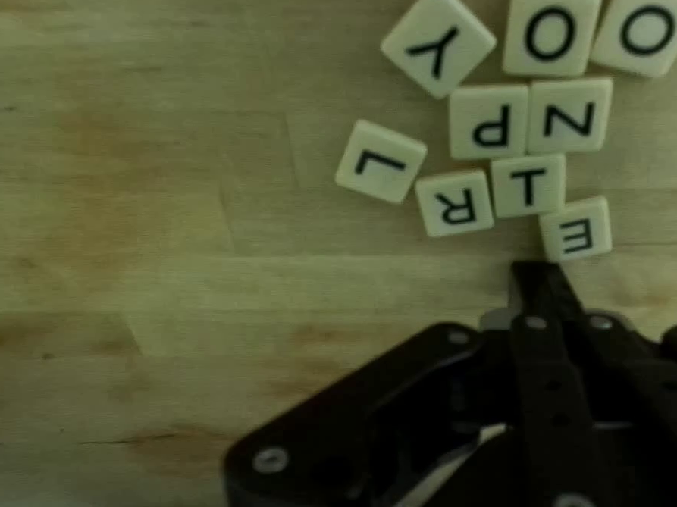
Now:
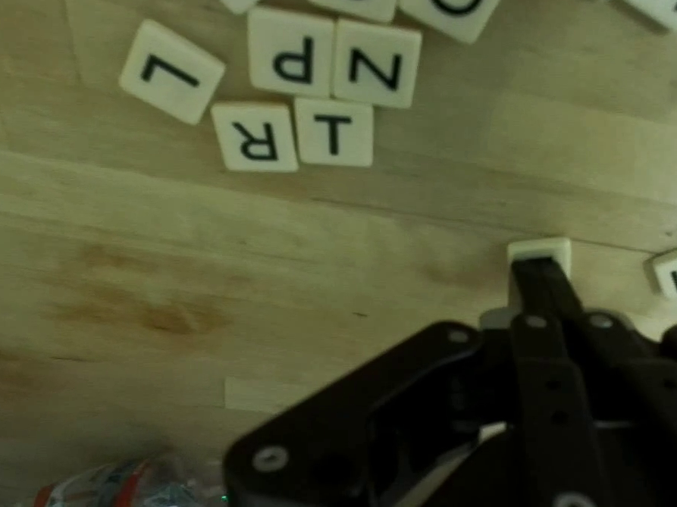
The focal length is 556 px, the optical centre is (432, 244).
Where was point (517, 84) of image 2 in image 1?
out of view
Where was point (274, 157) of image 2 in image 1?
[472, 218]
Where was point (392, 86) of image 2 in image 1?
[585, 132]
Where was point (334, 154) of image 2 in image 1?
[529, 204]
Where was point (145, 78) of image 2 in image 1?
[358, 171]
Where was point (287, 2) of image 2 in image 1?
[485, 78]
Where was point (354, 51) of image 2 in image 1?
[548, 107]
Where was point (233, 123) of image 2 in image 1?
[435, 195]
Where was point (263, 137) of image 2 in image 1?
[462, 202]
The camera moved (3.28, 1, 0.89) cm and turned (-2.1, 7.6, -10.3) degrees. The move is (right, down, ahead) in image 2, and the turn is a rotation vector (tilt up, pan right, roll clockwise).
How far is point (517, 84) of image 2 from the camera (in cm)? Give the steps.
In image 1: out of view, so can't triangulate
Depth ≈ 13.3 cm
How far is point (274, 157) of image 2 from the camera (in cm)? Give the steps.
In image 1: (472, 218)
Lens distortion: small
Without the rotation = (472, 218) rotated by (2.1, -7.6, 10.3) degrees = (404, 199)
Parallax in x = 404 - 274 = 130 px
Pixels from centre = 404 - 432 = -28 px
Depth = (focal length × move right - pixels from centre × move ahead) / parallax = (556 × 3.28 - (-28) × 0.89) / 130 = (1823.68 - (-24.92)) / 130 = 1848.6 / 130 = 14.2 cm
